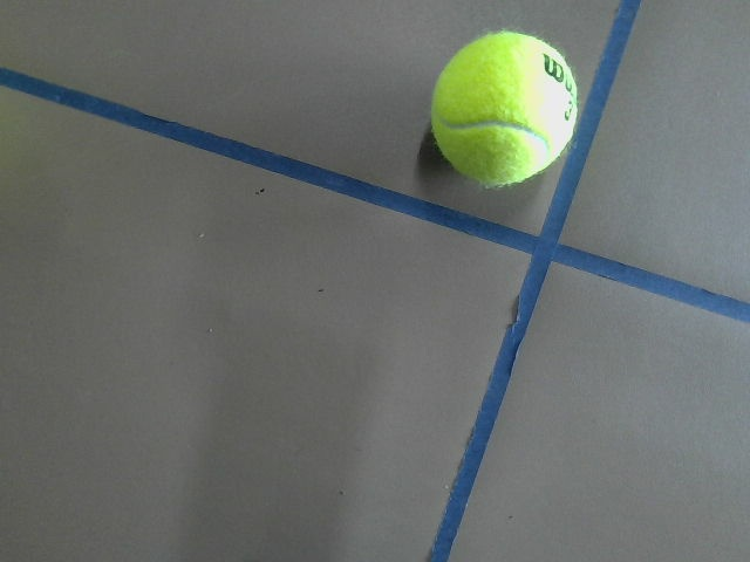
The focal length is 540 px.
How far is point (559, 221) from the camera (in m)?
0.294
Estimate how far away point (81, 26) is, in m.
0.309
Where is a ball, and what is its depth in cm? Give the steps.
Position in the image: (504, 98)
Edge pixels: (436, 141), (571, 74)
Size in pixels = √((571 - 436)² + (141 - 74)²) = 151 px
Physical size ≈ 6.6 cm
Depth = focal length · physical size / size in pixels = 540 · 6.6 / 151 = 23.6 cm
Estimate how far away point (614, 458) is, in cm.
29.6
